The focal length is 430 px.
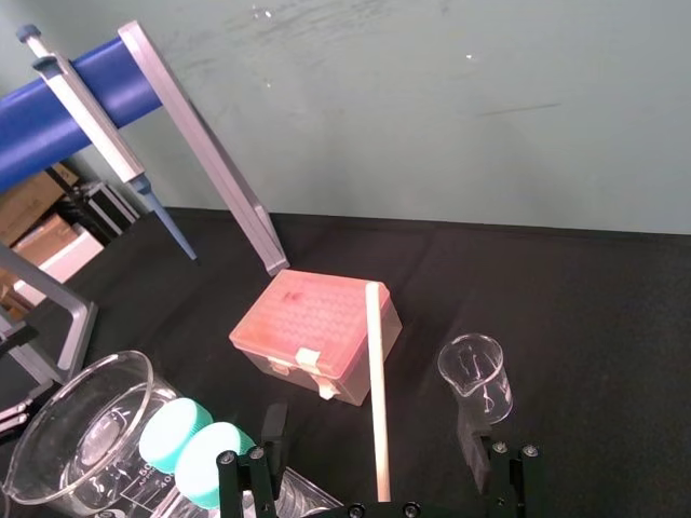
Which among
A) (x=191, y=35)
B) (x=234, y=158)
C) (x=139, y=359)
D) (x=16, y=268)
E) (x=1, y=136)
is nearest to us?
(x=139, y=359)

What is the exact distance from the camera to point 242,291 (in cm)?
50.1

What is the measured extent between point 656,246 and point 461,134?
416mm

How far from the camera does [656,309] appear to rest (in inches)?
11.28

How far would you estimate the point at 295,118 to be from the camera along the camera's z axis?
0.849m

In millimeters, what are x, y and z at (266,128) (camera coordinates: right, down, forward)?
(-181, -296, 916)

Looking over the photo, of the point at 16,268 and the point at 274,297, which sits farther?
the point at 16,268

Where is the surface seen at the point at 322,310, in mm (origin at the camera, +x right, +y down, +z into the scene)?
(-22, 35, 336)

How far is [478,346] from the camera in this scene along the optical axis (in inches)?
10.61

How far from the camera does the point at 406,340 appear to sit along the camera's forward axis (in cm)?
35.3

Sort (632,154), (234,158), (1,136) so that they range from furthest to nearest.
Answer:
(234,158) → (632,154) → (1,136)

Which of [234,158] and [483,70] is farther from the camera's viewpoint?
[234,158]

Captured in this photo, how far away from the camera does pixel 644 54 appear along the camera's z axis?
48.2 cm

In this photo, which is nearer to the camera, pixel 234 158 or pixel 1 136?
pixel 1 136

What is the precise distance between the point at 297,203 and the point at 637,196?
2.350 feet

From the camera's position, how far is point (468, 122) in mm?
660

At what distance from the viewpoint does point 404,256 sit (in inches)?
16.96

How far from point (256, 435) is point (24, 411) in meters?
0.179

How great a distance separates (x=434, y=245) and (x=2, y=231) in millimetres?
1696

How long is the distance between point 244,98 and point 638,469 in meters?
0.881

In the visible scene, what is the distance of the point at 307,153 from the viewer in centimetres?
90.8

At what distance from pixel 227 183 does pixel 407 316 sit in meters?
0.236

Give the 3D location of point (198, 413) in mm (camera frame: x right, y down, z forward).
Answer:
(-76, 74, 211)
